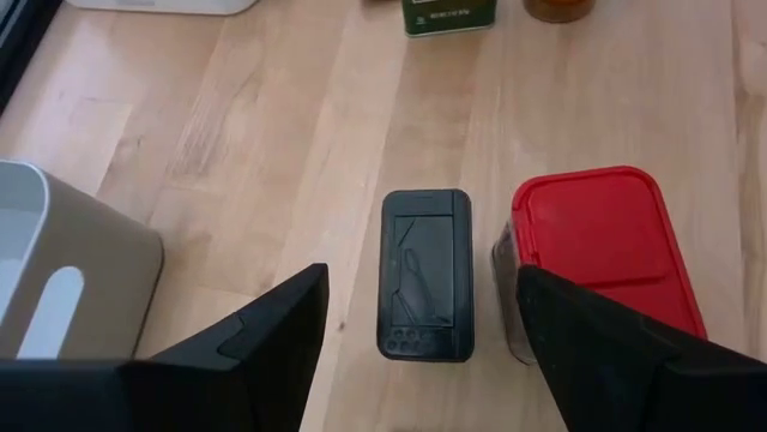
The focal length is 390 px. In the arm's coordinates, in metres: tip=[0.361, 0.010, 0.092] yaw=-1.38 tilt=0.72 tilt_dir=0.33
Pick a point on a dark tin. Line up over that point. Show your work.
Dark tin: at (427, 275)
Going straight down, the gripper lands at: (424, 297)
Offset right in the picture ≈ 0.001 m
Offset up in the picture ≈ 0.007 m
Picture right, in the arm's axes = (cos(yaw), sin(yaw)) = (cos(-1.38), sin(-1.38)) = (0.190, -0.982)
Picture up, in the arm's axes = (-sin(yaw), cos(yaw)) = (0.982, 0.190)
Move = offset right * picture right + offset up * picture up = 0.001 * (0.190, -0.982) + 0.007 * (0.982, 0.190) = (0.007, 0.000) m
Goal = tip + move = (0.361, 0.010) + (0.007, 0.000) = (0.368, 0.010) m
Length of the move = sqrt(0.007^2 + 0.000^2) = 0.007 m
Lined up before the move (within 0.02 m)? 0.007 < 0.02, so yes
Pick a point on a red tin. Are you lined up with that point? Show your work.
Red tin: at (605, 245)
Going straight down, the gripper lands at: (424, 297)
Offset right in the picture ≈ 0.057 m
Offset up in the picture ≈ 0.014 m
Picture right, in the arm's axes = (cos(yaw), sin(yaw)) = (cos(-1.38), sin(-1.38)) = (0.190, -0.982)
Picture up, in the arm's axes = (-sin(yaw), cos(yaw)) = (0.982, 0.190)
Move = offset right * picture right + offset up * picture up = 0.057 * (0.190, -0.982) + 0.014 * (0.982, 0.190) = (0.025, -0.053) m
Goal = tip + move = (0.361, 0.010) + (0.025, -0.053) = (0.386, -0.043) m
Length of the move = sqrt(0.025^2 + (-0.053)^2) = 0.059 m
Lined up (within 0.02 m)? 0.059 >= 0.02, so no
